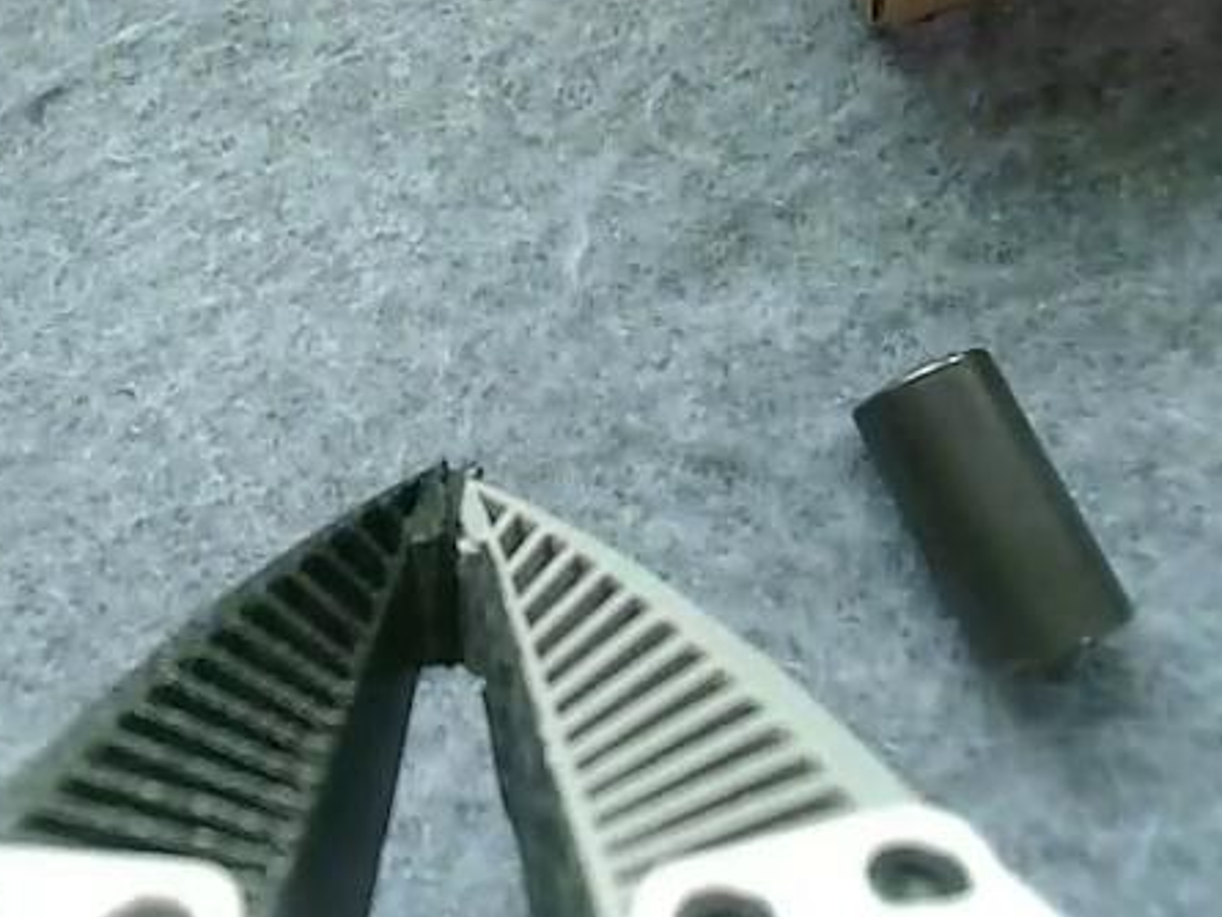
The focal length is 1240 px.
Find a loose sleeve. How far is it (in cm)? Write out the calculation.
Location: (995, 506)
Endpoints: (909, 375), (1069, 657)
Apparent size = √((1069 - 909)² + (657 - 375)²) = 324 px
Physical size ≈ 3.4 cm
Distance from the camera = focal length × physical size / apparent size = 1240 × 3.4 / 324 = 13.0 cm
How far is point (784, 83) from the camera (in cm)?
17.2
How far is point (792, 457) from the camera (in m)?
0.16
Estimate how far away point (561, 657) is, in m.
0.10
